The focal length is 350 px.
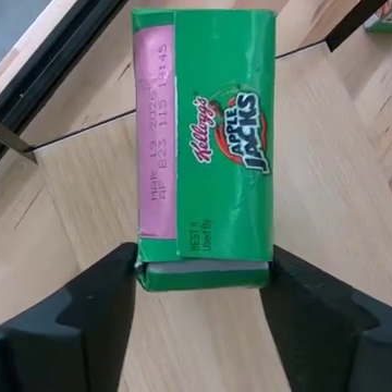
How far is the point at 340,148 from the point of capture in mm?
231

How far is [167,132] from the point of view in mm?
85

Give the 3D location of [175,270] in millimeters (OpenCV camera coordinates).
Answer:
(-5, 18, 86)

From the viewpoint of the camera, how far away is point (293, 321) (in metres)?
0.084

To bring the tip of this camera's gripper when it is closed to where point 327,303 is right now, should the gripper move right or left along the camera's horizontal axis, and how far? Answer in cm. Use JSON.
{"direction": "right", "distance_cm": 2.4}

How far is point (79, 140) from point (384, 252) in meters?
0.202

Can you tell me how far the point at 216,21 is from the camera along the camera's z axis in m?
0.085

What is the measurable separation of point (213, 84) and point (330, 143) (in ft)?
0.548

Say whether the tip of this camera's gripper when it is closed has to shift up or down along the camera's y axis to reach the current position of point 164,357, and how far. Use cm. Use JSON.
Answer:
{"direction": "down", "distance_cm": 7.6}

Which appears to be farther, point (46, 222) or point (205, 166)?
point (46, 222)

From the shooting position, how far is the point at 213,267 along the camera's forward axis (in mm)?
88

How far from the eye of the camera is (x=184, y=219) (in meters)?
0.084

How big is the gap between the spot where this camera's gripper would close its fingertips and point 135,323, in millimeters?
118

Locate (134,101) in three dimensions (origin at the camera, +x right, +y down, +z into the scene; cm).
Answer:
(-4.6, -7.0, 25.9)

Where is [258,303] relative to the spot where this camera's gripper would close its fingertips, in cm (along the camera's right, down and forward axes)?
(3.6, 4.5, 10.8)

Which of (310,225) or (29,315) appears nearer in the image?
(29,315)

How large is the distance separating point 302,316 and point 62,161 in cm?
17.0

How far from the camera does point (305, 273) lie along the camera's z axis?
85 millimetres

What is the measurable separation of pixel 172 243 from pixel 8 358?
5.3 centimetres

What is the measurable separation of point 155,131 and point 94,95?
0.626 ft

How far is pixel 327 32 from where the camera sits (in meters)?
0.282

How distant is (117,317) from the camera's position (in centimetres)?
7.6

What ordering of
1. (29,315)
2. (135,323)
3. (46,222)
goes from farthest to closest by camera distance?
(46,222)
(135,323)
(29,315)

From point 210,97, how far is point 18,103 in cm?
20.0

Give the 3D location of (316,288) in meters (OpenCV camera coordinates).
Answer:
(0.025, 0.020, 0.076)

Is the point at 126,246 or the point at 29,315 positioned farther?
the point at 126,246

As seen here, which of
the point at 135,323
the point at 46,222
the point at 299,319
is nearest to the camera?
the point at 299,319
